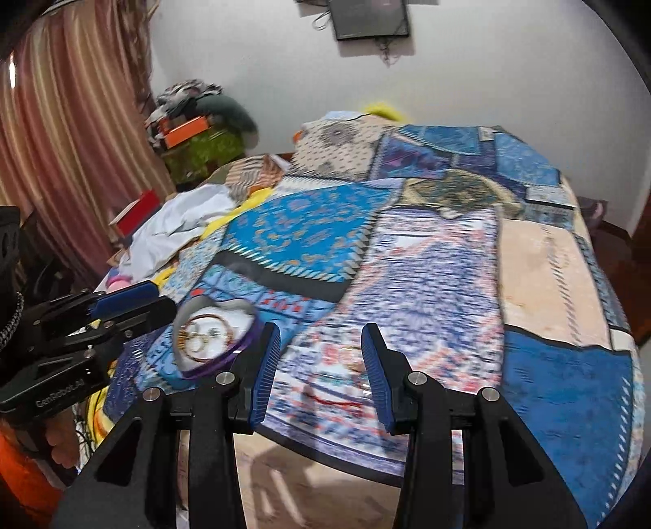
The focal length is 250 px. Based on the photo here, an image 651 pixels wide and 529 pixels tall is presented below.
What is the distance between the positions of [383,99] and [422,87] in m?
0.242

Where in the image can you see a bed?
(570, 285)

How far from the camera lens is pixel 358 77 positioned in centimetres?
109.4

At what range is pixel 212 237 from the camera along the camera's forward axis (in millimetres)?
384

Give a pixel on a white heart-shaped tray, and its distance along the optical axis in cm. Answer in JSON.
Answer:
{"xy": [191, 313], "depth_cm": 25.8}

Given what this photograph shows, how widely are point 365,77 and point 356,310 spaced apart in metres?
1.430

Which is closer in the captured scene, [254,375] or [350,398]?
[254,375]

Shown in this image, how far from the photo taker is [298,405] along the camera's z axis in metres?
0.154

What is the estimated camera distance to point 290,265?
0.321 meters

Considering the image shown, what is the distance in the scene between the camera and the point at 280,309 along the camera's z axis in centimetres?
27.2

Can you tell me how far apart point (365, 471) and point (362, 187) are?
44.5 cm

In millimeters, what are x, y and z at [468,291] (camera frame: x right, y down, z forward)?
(134, 19, 194)

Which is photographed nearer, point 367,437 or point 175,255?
point 367,437

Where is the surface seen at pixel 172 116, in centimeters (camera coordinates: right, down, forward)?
(-92.0, -97.1, 119.0)

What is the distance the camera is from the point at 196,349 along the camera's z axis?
21.9 centimetres

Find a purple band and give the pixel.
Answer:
(252,334)

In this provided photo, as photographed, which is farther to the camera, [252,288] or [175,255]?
[175,255]

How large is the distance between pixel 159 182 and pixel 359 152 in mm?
1595

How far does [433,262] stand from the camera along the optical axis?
214mm

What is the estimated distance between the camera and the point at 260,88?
1322 mm
